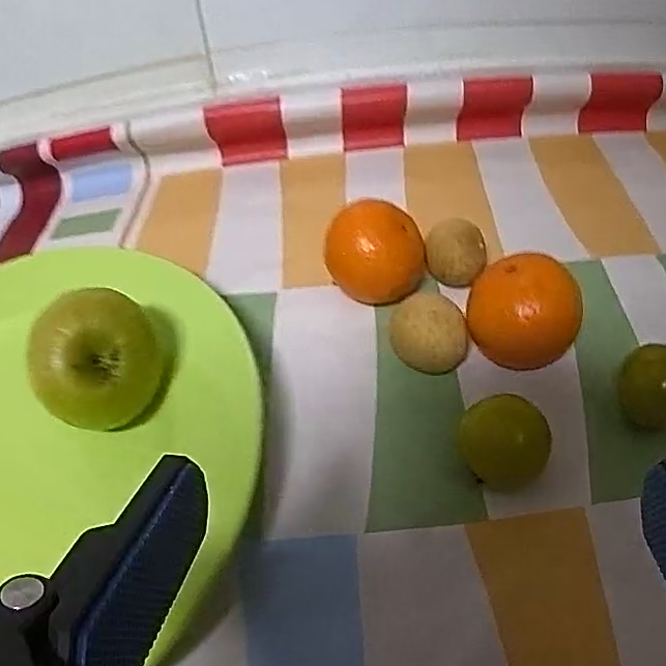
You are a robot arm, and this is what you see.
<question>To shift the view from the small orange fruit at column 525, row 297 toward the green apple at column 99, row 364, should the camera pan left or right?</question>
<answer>Left.</answer>
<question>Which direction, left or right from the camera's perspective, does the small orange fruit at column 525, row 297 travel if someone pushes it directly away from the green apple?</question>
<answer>Right.</answer>
